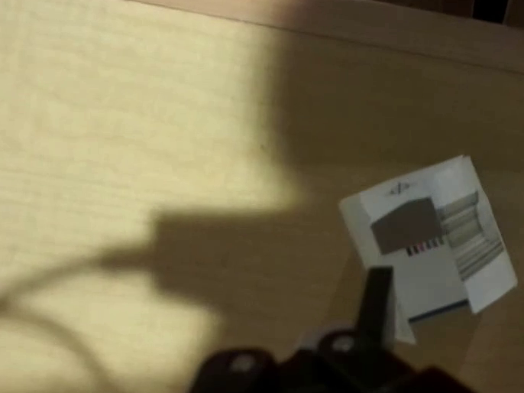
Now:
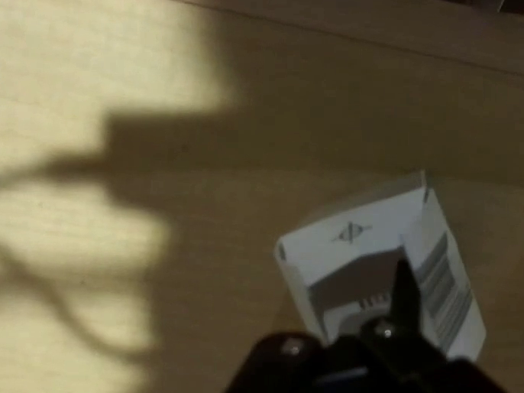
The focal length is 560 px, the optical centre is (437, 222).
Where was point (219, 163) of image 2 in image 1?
[292, 160]
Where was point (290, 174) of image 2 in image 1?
[352, 169]
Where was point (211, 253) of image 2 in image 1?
[282, 239]
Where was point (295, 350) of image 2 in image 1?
on the gripper
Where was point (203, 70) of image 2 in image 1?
[281, 81]
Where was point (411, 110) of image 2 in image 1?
[457, 111]
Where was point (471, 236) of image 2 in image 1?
[511, 222]
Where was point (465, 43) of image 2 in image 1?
[503, 54]
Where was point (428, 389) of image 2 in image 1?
on the gripper
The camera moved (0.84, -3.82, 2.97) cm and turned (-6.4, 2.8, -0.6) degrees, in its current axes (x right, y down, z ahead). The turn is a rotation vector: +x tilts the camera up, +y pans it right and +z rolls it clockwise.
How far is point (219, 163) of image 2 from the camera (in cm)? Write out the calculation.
Same point in image 1: (292, 160)
Lens distortion: small
Without the rotation = (292, 160) rotated by (6.4, -2.8, 0.6) degrees = (260, 93)
Disparity in y = 93 - 163 = -70 px
Pixels from centre = 93 - 222 = -129 px
Depth = (focal length · move down - pixels from centre · move ahead) / disparity = (560 · (-3.82) - (-129) · 2.97) / (-70) = (-2139.2 - (-383.13)) / (-70) = -1756.07 / (-70) = 25.1 cm
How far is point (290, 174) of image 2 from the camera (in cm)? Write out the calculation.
Same point in image 1: (352, 169)
Lens distortion: small
Without the rotation = (352, 169) rotated by (6.4, -2.8, 0.6) degrees = (323, 103)
Disparity in y = 103 - 174 = -71 px
Pixels from centre = 103 - 222 = -119 px
Depth = (focal length · move down - pixels from centre · move ahead) / disparity = (560 · (-3.82) - (-119) · 2.97) / (-71) = (-2139.2 - (-353.43)) / (-71) = -1785.77 / (-71) = 25.2 cm
